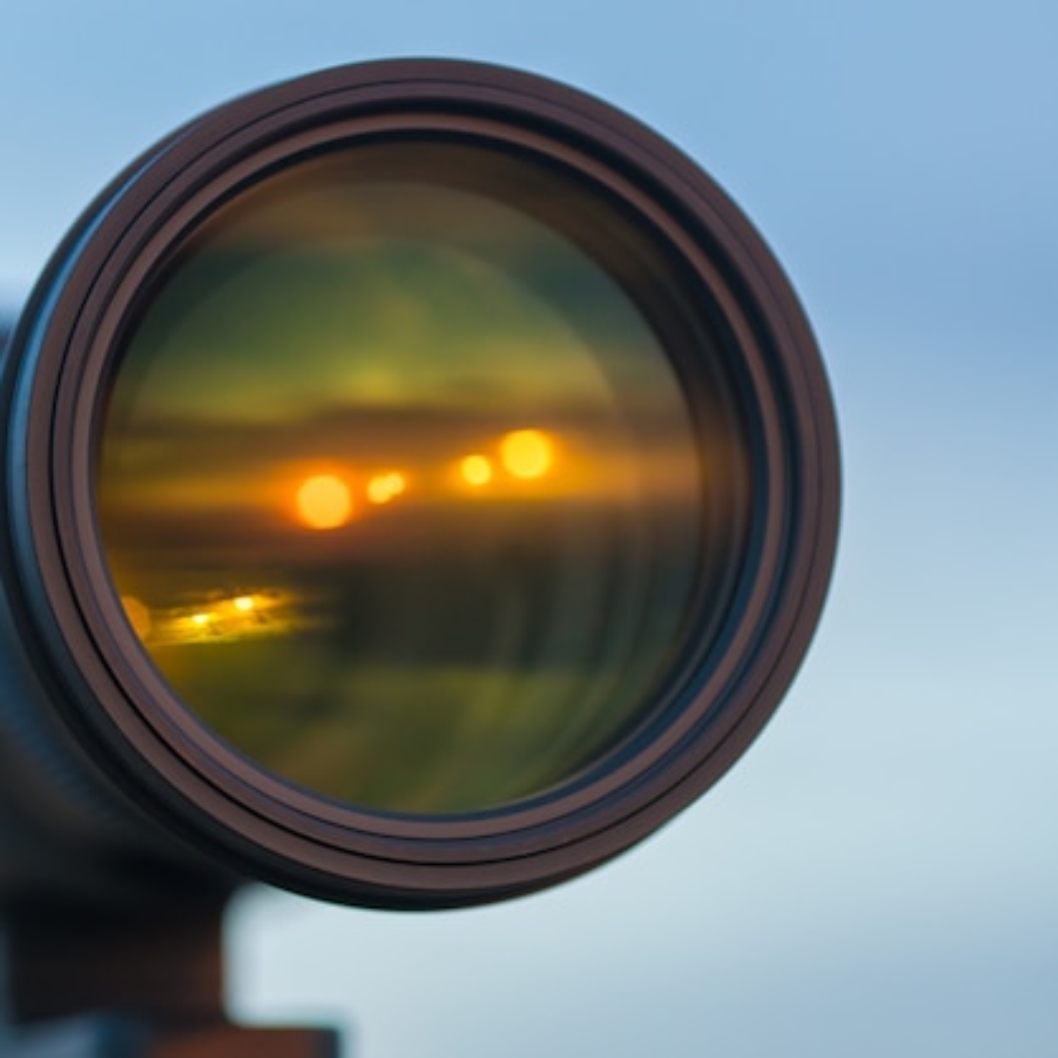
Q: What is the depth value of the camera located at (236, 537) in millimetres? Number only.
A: 561
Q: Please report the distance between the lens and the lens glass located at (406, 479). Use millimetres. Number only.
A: 577
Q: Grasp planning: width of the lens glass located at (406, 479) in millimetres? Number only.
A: 95
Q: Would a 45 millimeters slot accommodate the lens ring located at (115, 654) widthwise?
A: no
